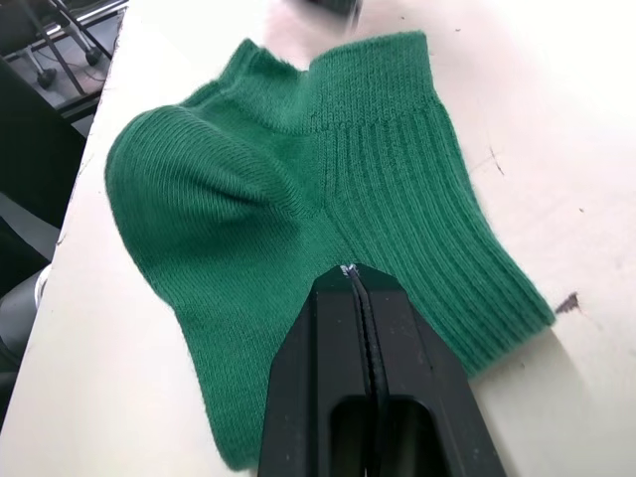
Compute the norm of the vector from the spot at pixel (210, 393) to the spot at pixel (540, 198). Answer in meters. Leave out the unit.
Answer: 0.100
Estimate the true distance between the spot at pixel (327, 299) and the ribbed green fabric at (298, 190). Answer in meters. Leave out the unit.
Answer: 0.052
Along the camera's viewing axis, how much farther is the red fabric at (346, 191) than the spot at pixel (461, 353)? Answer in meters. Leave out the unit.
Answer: not in the image
